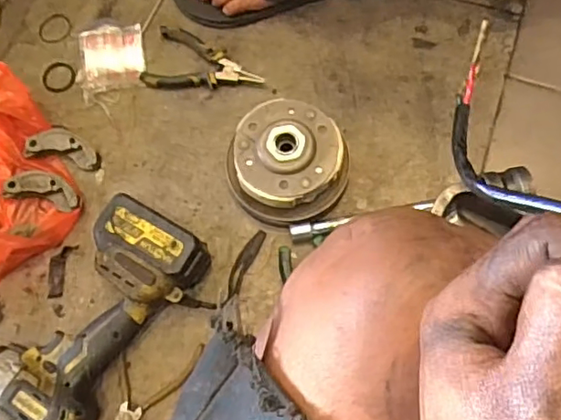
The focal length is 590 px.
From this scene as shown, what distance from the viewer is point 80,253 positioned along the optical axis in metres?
0.695

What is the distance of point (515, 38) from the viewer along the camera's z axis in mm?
771

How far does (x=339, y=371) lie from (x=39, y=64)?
2.256 ft

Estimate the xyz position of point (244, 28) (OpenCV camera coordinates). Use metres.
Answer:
(-0.048, -0.243, 0.791)

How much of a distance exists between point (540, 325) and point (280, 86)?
64.5cm

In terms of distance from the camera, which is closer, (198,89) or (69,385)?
(69,385)

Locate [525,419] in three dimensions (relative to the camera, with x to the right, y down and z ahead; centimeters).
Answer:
(6.0, 5.1, 14.4)

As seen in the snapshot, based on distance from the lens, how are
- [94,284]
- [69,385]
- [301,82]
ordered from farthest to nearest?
[301,82], [94,284], [69,385]

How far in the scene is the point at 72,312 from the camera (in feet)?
2.228

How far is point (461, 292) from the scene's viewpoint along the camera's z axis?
0.184m

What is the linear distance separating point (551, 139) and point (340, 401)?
23.15 inches

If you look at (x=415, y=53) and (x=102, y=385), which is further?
(x=415, y=53)

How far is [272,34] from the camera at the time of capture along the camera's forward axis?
786 millimetres

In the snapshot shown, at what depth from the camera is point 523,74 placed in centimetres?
75.5

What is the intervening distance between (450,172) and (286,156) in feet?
0.680

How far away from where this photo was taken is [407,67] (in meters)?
0.761

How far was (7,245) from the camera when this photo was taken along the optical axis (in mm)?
637

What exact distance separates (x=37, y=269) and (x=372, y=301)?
0.559 metres

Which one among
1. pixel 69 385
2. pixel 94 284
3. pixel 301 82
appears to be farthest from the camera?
pixel 301 82

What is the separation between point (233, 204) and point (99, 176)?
171 millimetres

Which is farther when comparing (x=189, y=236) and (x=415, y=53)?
(x=415, y=53)

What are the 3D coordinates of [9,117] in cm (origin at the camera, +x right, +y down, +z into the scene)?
(-33.0, -11.3, 71.8)

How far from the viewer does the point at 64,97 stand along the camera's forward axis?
2.509ft
